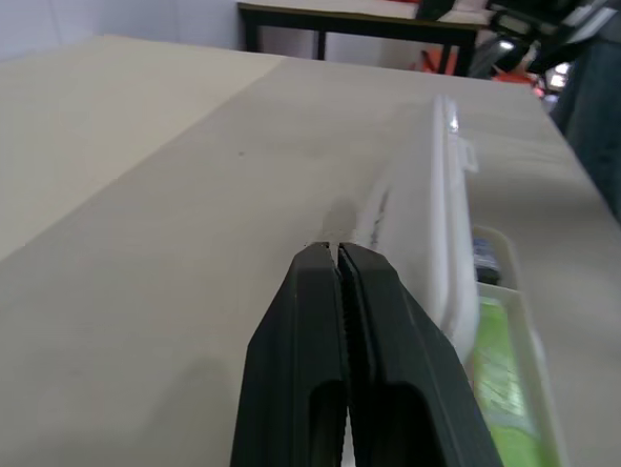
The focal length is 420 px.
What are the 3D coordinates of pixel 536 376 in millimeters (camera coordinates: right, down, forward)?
(112, 71, 204)

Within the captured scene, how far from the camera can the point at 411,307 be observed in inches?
2.80

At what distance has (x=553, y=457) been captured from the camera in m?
0.169

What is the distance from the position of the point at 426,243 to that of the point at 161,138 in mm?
382

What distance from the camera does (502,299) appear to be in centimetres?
24.3

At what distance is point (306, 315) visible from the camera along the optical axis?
0.222ft

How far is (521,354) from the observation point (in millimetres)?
215

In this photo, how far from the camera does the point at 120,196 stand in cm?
33.5

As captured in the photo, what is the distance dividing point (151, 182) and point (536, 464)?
13.02 inches

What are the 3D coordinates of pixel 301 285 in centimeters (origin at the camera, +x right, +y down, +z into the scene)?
(-0.2, 0.9, 7.4)

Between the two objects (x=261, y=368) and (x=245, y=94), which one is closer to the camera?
(x=261, y=368)

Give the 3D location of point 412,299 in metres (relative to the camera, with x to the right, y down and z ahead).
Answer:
(0.018, 0.012, 0.073)

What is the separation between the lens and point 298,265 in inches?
3.16

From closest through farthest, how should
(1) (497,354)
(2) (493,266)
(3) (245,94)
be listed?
(1) (497,354) → (2) (493,266) → (3) (245,94)

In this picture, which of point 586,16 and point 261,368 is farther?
point 586,16

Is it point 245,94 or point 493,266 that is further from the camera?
point 245,94

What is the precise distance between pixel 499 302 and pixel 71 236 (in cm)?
28.6

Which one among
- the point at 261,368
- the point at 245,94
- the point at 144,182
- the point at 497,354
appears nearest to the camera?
the point at 261,368

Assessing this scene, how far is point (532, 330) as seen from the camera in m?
0.229

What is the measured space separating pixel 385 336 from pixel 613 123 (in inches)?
44.86

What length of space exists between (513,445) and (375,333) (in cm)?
14.3

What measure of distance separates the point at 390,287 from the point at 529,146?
47.8 cm

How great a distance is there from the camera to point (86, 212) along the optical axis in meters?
0.312
